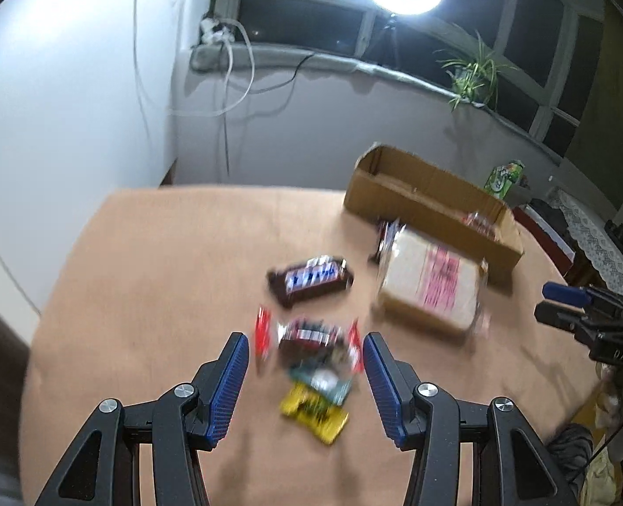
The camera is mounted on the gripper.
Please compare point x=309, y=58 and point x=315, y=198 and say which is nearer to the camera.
Should be point x=315, y=198.
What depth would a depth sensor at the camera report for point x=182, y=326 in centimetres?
I'd say 19.8 cm.
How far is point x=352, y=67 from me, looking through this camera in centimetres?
Looks like 57.6 cm.
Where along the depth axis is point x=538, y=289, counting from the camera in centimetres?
It's roughly 33.3 cm from the lens.
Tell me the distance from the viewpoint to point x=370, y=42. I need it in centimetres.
Its depth is about 58.7 cm.
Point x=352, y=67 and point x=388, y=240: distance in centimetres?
It's about 54.5 cm.
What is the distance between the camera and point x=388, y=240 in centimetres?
Approximately 30.0 cm.
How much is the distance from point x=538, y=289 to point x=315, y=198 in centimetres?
~40.2 cm
